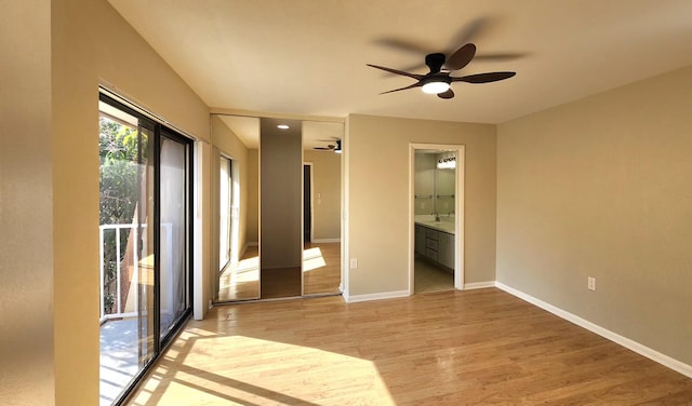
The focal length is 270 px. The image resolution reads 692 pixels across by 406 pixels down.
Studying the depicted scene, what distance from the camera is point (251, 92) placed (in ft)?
8.79

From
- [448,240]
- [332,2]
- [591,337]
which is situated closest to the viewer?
[332,2]

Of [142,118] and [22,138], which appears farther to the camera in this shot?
[142,118]

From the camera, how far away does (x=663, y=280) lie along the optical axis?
225cm

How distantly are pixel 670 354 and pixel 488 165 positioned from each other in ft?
8.28

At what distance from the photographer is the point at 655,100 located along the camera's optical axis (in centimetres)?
228

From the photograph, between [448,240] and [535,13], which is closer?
[535,13]

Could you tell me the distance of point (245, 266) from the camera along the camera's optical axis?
4.04 m

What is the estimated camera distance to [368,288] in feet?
11.5

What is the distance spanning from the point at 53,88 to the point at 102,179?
2.03ft

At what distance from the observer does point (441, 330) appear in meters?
2.72

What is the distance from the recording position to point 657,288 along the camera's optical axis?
2.28 metres

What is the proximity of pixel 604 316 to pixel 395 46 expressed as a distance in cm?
318

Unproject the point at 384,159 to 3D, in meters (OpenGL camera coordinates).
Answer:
(0.50, 0.57, -3.51)

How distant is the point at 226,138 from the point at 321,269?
2495mm

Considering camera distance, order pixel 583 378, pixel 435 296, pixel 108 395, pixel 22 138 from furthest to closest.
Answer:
pixel 435 296, pixel 583 378, pixel 108 395, pixel 22 138

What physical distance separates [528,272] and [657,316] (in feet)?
4.08

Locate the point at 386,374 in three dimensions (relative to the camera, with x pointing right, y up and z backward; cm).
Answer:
(31, -131, -208)

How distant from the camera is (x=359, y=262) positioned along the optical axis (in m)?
3.47

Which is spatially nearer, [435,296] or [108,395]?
[108,395]

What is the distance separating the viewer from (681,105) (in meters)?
2.13

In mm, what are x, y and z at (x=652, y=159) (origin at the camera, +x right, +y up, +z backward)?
(2604, 372, -2309)

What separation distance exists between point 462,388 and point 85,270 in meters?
2.37
